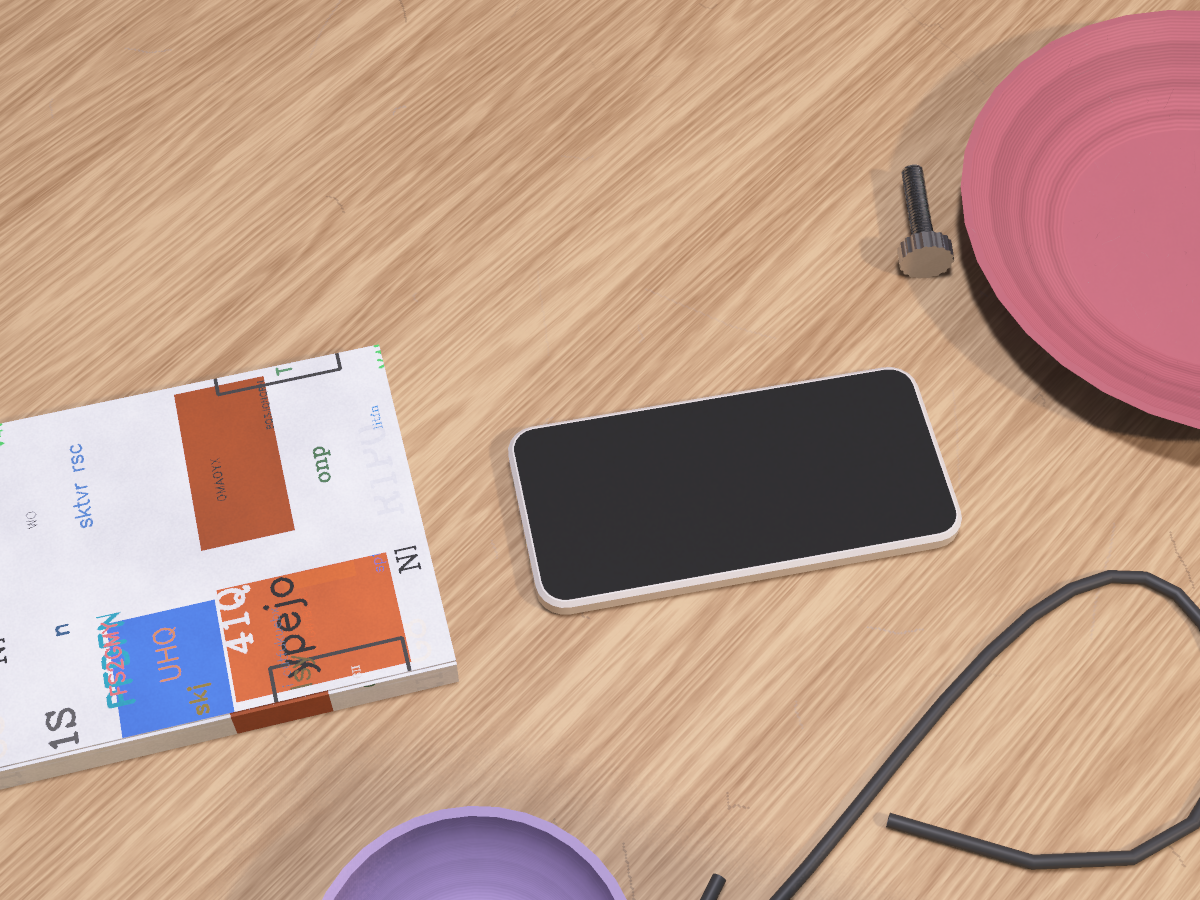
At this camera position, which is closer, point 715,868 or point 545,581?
point 715,868

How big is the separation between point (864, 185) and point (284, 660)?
277mm

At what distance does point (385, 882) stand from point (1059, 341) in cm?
28.4

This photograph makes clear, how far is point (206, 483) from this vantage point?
61.1 cm

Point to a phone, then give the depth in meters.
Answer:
[730,489], 0.619 meters

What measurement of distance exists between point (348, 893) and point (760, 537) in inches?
6.85

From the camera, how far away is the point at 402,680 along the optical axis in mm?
581

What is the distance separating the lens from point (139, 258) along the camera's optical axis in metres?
0.67

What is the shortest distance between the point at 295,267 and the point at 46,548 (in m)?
0.14

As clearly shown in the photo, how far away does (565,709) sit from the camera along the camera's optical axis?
588 mm

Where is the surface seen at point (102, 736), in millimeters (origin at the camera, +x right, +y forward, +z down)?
(-149, 567, 86)

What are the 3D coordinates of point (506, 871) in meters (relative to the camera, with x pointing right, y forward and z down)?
(-0.027, 0.551, 0.123)

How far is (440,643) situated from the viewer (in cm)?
58.4

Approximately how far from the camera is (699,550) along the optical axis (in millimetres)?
608

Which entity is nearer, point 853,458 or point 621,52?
point 853,458

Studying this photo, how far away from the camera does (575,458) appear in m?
0.62

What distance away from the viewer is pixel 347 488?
0.61 m

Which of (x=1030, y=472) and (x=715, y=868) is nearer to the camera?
(x=715, y=868)
